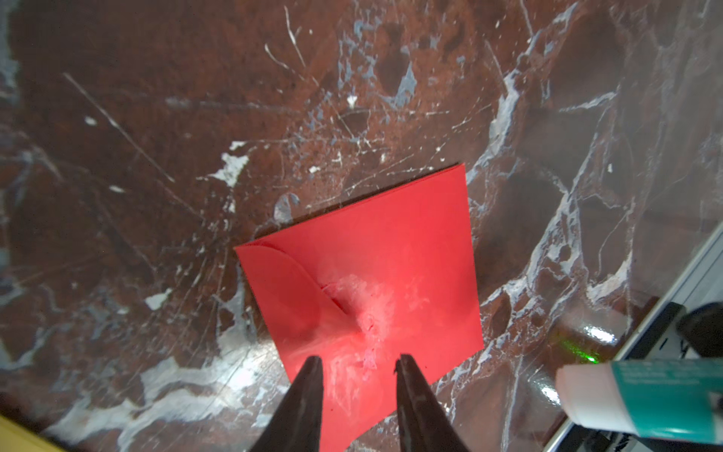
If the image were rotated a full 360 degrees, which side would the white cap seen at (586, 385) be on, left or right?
right
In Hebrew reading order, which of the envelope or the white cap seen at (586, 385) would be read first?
the white cap
